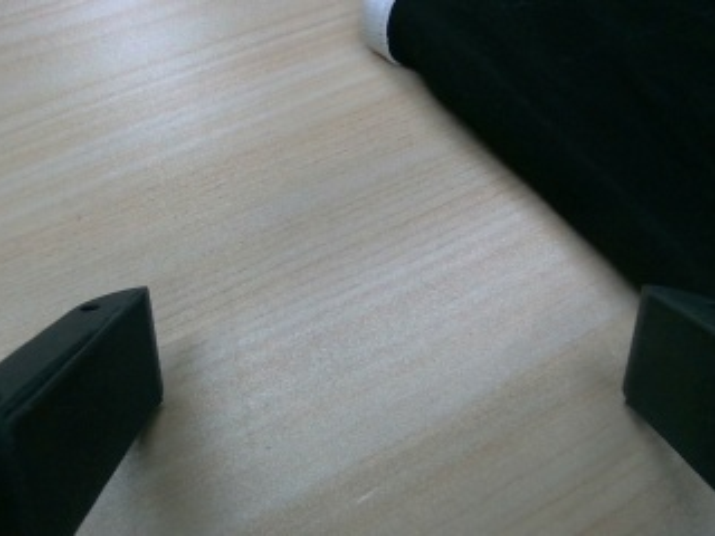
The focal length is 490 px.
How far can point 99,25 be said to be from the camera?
0.149 meters

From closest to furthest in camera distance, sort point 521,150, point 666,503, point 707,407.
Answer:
point 707,407 < point 666,503 < point 521,150

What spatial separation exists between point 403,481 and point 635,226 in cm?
7.8

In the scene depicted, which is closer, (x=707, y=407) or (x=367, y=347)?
(x=707, y=407)

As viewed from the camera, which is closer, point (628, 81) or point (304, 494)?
point (304, 494)

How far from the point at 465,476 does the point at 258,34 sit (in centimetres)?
13.4

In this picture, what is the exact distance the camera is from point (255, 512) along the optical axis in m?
0.089

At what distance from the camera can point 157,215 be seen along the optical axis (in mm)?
118

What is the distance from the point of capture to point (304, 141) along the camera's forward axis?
129 mm

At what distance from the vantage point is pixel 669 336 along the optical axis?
0.250 feet

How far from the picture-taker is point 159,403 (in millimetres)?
97

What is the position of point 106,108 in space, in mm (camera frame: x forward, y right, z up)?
(134, -70, 45)

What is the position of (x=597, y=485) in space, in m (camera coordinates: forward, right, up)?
(0.092, 0.046, -0.042)

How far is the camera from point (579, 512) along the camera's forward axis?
0.090 meters

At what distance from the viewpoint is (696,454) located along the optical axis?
0.240 feet

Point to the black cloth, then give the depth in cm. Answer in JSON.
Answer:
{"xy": [662, 144], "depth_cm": 12.7}

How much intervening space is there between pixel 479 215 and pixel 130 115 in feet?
0.321
